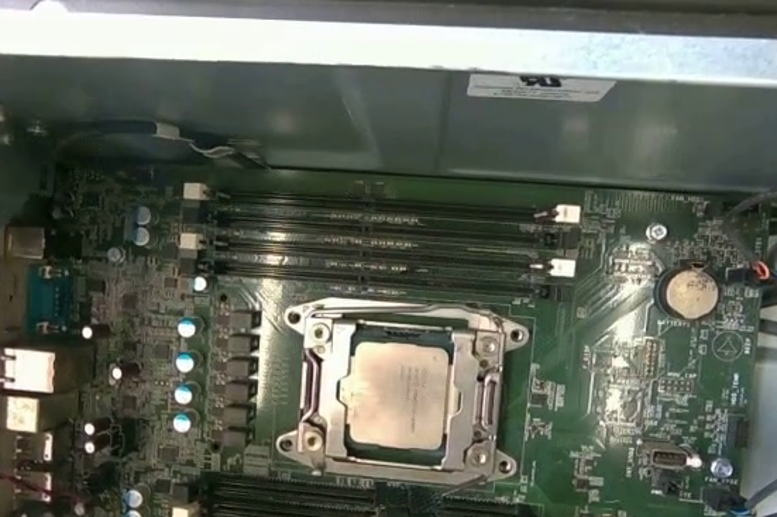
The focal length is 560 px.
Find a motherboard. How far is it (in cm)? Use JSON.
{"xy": [313, 340], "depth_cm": 23.7}
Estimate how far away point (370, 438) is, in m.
0.235
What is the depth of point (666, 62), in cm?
8.3
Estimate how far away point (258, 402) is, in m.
0.247
